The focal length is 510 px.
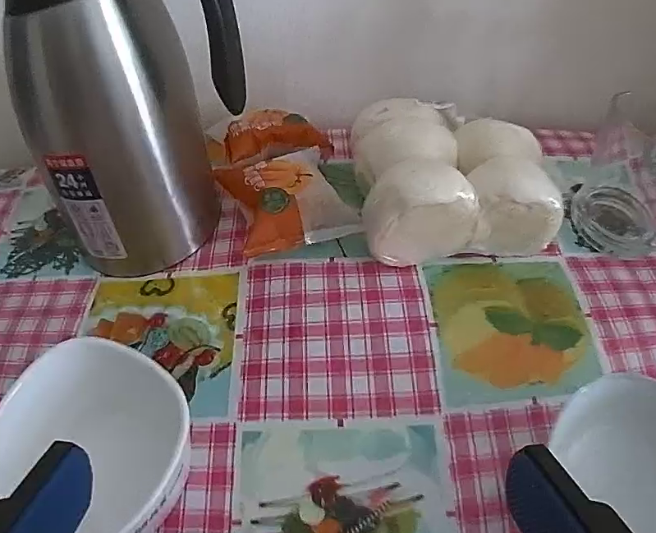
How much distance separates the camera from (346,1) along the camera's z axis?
16.71 inches

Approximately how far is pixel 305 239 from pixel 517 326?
16.3 cm

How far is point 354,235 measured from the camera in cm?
39.4

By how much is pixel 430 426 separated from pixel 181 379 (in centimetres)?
15.9

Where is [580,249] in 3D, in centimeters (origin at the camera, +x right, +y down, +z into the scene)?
(20.9, -1.7, 38.1)

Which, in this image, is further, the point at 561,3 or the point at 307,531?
the point at 561,3

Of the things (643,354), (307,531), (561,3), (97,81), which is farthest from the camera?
(561,3)

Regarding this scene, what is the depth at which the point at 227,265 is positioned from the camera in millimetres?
374

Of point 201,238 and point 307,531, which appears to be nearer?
point 307,531

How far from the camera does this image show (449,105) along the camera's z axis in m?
0.392

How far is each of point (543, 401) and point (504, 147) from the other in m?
0.180

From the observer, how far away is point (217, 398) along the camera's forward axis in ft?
0.985

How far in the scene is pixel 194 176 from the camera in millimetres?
358

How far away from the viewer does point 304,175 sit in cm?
37.4

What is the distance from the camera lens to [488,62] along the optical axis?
0.475 m

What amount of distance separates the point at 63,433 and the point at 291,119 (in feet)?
1.015

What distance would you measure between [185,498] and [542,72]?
0.513 meters

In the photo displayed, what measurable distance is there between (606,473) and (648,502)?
34mm

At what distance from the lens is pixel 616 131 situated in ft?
1.060

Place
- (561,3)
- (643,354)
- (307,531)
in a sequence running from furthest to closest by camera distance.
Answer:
(561,3) > (643,354) > (307,531)

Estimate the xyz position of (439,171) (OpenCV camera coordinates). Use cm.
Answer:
(7.4, -6.3, 32.6)

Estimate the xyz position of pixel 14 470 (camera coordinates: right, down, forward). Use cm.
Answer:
(-16.7, 10.8, 21.5)

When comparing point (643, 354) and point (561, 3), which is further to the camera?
point (561, 3)
